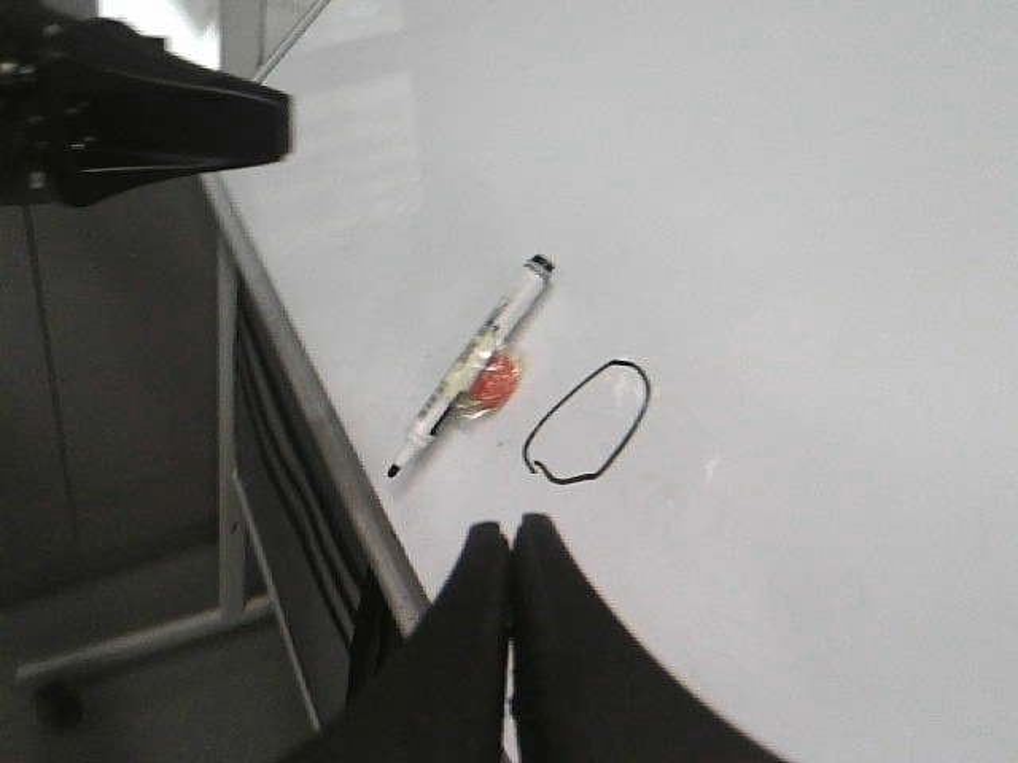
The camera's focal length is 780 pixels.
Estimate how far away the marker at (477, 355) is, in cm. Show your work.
True size ≈ 13.8 cm
Opposite edges: (389, 477), (547, 259)
Size in the image = √((547 - 389)² + (477 - 259)²) = 269 px
Distance from the camera = focal length · true size / size in the image = 780 · 13.8 / 269 = 40.0 cm
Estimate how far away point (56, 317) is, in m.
1.013
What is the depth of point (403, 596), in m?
0.392
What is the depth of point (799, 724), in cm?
26.9
